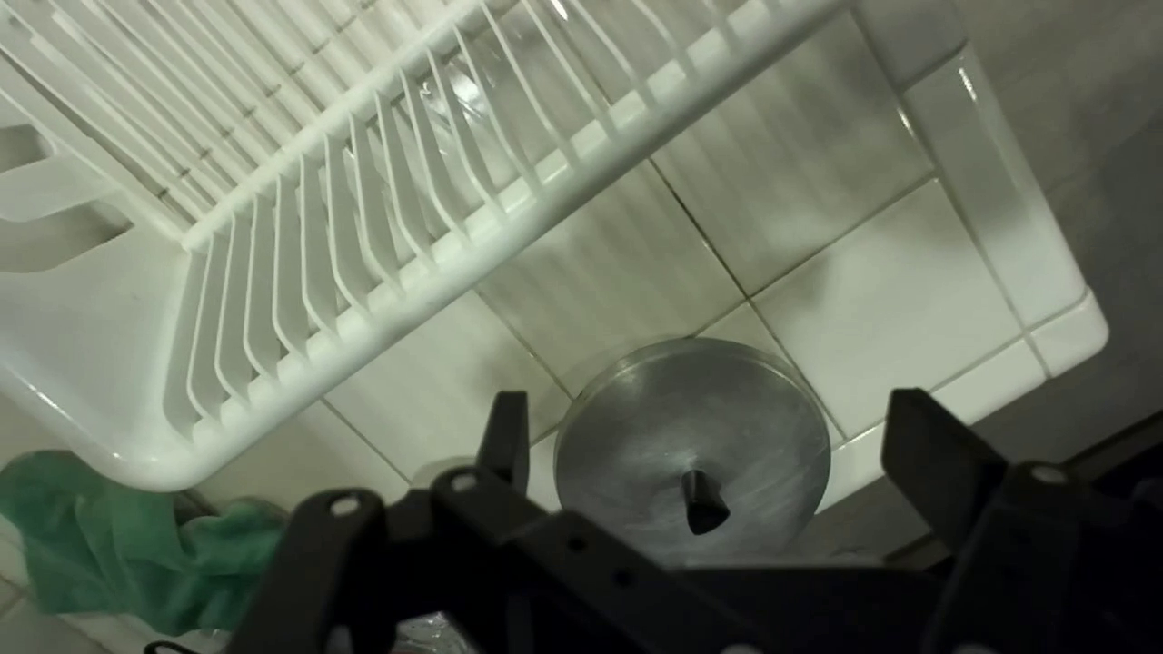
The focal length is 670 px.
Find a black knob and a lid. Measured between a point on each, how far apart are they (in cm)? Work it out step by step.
Black knob: at (705, 510), depth ≈ 33.3 cm
Lid: at (635, 446), depth ≈ 35.8 cm
Difference across the image ≈ 4.3 cm
Depth difference = 35.8 − 33.3 = 2.5 cm
Total distance = √(difference across the image² + depth difference²) = √(4.3² + 2.5²) = 5.0 cm
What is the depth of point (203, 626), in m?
0.408
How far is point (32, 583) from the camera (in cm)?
40.9
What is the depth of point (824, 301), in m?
0.352
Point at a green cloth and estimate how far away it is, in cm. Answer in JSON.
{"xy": [136, 537], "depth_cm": 37.3}
